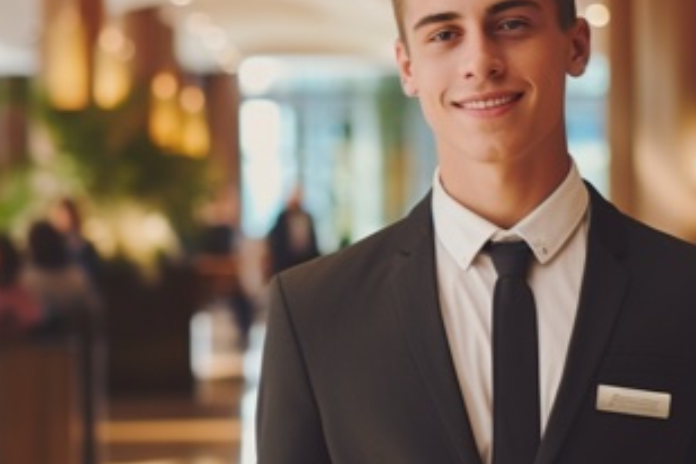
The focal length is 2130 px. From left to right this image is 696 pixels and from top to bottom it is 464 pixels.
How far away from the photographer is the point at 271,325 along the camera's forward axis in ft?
6.84

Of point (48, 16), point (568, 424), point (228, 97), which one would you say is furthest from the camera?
point (228, 97)

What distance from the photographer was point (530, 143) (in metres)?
1.93

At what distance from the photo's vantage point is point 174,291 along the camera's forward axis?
1759cm

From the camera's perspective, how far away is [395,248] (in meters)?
2.03

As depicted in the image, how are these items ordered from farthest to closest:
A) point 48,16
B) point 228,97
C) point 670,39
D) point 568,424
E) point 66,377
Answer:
1. point 228,97
2. point 48,16
3. point 670,39
4. point 66,377
5. point 568,424

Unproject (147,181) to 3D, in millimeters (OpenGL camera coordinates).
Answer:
(-1805, 456, -19156)

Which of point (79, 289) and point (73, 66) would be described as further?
point (73, 66)

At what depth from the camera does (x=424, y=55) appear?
1.97m

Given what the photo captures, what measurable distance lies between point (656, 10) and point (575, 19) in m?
16.2

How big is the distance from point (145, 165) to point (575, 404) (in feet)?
57.4

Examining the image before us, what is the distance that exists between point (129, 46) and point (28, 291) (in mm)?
18925

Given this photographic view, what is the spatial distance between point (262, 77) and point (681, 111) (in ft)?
108

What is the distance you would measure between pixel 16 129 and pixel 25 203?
1283 cm

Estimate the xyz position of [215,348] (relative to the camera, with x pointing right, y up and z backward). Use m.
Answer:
(-1.48, -1.29, -23.74)

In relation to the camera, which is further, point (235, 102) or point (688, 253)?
point (235, 102)

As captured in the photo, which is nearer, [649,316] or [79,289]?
[649,316]

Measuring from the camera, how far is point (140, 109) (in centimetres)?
2026

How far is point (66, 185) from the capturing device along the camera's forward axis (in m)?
19.1

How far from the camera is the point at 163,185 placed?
1925 cm

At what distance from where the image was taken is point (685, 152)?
1775cm

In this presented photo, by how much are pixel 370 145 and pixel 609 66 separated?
25.5 m

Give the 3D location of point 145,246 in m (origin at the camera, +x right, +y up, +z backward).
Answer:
(-1.77, -0.13, -18.54)
